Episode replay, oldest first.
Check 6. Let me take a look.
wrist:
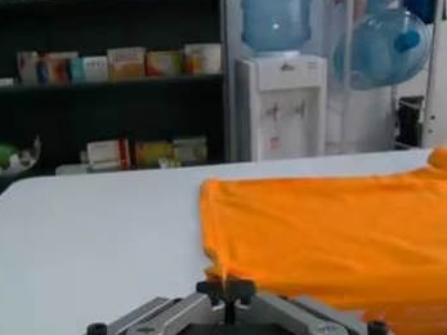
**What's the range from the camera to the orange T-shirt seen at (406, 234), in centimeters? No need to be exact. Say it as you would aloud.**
Forty-four centimetres

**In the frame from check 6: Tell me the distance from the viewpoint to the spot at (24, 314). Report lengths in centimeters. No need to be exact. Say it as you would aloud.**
Thirty-three centimetres

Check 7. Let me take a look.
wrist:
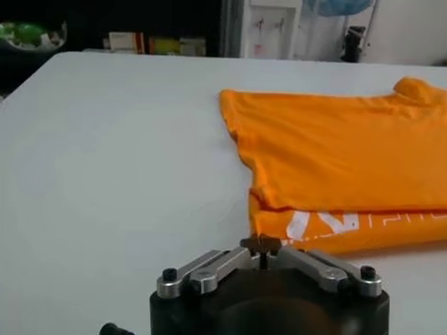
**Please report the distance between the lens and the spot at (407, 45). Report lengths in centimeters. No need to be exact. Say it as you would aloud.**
One hundred ninety-eight centimetres

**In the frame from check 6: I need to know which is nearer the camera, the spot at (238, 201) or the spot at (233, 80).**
The spot at (238, 201)

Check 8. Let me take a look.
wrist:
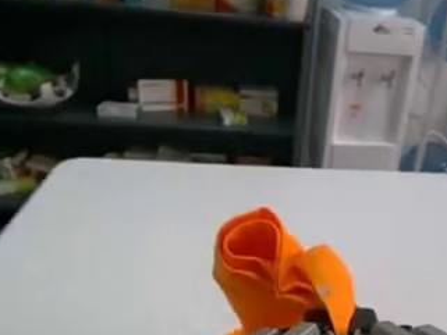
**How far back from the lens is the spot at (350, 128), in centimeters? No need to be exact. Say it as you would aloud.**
One hundred fifty-seven centimetres

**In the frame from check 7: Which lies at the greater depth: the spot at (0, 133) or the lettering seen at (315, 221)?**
The spot at (0, 133)

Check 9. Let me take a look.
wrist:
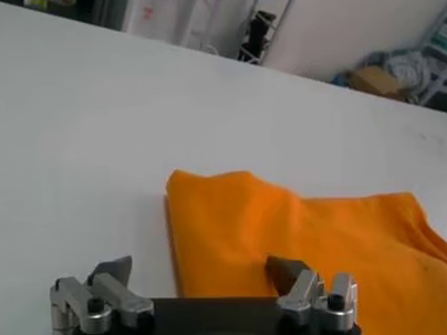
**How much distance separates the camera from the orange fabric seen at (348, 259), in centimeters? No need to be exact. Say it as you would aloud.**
Twenty-eight centimetres

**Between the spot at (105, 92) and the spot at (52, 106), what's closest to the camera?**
The spot at (52, 106)

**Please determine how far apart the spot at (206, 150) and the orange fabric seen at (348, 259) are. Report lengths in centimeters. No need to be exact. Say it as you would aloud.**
Sixteen centimetres

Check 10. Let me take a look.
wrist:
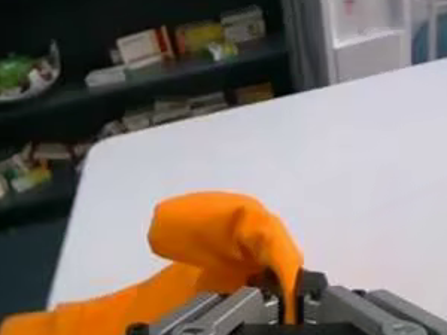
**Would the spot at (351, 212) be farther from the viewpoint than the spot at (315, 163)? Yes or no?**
No

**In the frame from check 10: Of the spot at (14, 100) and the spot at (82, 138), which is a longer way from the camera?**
The spot at (82, 138)

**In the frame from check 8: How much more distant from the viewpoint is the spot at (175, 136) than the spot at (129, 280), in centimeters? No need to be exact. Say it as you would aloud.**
One hundred forty-eight centimetres

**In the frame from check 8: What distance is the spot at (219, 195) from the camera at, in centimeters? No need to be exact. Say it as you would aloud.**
Fifty-seven centimetres

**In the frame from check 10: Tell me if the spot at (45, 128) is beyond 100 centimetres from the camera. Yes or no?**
Yes

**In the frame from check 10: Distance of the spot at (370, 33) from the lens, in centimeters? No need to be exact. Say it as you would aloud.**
One hundred fifty-five centimetres

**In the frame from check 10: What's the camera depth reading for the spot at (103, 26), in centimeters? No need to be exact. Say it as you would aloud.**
One hundred seventy-six centimetres

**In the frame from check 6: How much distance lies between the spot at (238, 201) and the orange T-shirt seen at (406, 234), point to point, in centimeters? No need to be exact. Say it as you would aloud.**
Nineteen centimetres

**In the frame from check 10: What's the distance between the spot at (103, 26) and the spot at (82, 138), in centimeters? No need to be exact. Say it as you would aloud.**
Forty-six centimetres

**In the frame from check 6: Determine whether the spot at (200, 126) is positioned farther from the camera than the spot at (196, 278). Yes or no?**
Yes

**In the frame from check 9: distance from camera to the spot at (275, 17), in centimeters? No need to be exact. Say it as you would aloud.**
Two hundred centimetres

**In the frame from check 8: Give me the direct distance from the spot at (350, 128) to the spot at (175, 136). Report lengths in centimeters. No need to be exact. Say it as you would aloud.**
Seventy-one centimetres

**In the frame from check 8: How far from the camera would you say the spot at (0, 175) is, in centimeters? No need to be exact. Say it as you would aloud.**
One hundred ninety-two centimetres

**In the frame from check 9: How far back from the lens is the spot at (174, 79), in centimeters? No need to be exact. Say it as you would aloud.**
Forty-seven centimetres

